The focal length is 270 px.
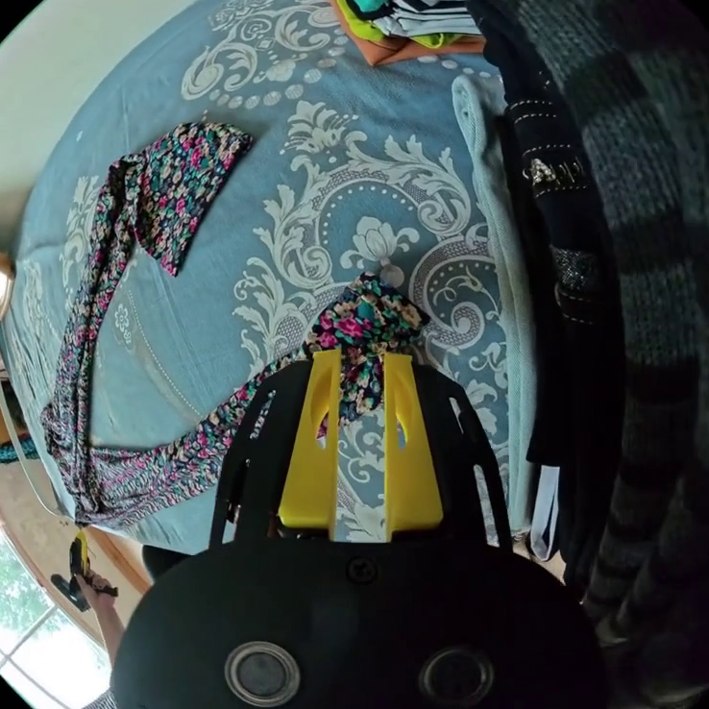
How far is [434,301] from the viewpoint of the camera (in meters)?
0.187

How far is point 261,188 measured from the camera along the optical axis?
0.637 ft

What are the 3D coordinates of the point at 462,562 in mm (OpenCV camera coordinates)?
(22, 43, 43)

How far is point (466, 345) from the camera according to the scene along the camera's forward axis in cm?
18.8

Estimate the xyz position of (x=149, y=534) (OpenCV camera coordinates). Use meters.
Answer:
(-0.385, 0.327, 0.344)

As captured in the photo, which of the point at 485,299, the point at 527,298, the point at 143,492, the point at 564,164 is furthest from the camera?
the point at 143,492

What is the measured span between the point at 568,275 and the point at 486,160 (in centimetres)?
10.0

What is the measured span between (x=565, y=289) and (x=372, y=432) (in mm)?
172

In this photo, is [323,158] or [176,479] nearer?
[323,158]

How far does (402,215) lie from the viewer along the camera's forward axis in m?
0.179

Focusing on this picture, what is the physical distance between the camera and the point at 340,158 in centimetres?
17.7

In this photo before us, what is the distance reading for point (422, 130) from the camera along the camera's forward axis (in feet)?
0.528

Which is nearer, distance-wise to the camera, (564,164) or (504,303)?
(564,164)

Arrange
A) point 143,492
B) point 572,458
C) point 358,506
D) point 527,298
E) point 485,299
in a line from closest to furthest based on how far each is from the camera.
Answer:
point 572,458, point 527,298, point 485,299, point 358,506, point 143,492

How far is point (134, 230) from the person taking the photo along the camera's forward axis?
213 millimetres

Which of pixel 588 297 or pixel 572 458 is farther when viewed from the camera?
pixel 572 458

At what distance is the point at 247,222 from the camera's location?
202 millimetres

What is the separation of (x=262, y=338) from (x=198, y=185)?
161 millimetres

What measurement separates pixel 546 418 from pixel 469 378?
93 millimetres

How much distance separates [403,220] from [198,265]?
18.4 centimetres

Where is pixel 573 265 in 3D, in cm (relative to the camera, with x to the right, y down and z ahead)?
(7.5, -3.2, 7.2)

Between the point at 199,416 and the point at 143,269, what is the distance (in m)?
0.174

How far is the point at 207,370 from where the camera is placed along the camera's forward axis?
240mm
